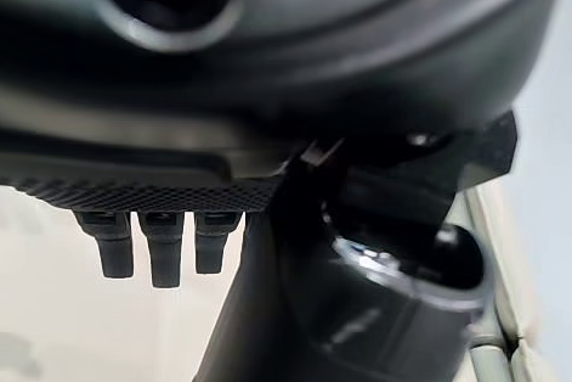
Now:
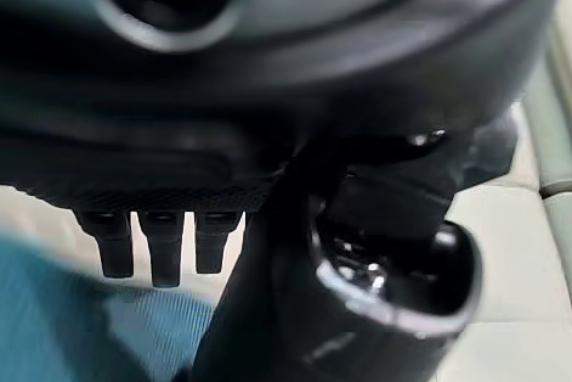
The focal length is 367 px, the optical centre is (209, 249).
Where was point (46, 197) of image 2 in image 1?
on the gripper
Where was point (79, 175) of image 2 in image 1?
on the gripper
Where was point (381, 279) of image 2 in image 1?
on the gripper
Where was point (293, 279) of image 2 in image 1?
on the gripper
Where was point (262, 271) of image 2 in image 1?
on the gripper
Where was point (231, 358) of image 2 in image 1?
on the gripper
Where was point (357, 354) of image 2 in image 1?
on the gripper
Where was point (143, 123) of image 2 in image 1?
on the gripper
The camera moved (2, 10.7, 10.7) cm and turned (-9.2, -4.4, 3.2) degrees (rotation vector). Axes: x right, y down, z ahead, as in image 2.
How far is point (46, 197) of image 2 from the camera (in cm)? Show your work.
Match in image 1: it moves with the camera, so can't triangulate
Depth: about 7.3 cm
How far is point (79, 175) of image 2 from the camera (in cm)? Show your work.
Match in image 1: it moves with the camera, so can't triangulate
Depth: about 6.5 cm
